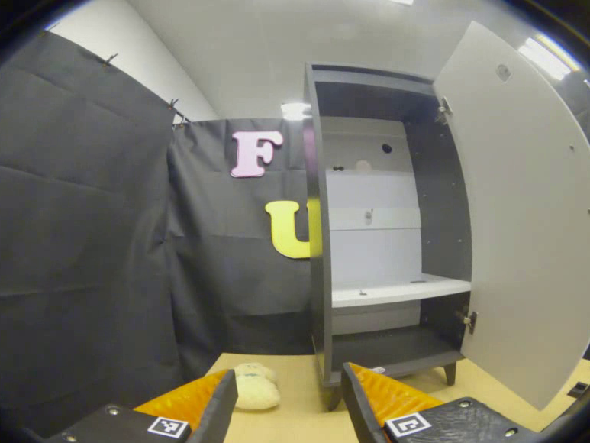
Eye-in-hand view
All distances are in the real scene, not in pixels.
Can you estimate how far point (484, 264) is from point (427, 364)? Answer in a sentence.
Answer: The distance is about 0.283 m.
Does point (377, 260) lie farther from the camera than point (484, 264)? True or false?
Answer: True.
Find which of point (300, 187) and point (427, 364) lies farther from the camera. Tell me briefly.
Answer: Looks like point (300, 187).
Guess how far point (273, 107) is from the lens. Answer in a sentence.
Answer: That's 2.675 m.
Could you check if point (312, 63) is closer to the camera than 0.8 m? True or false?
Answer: True.
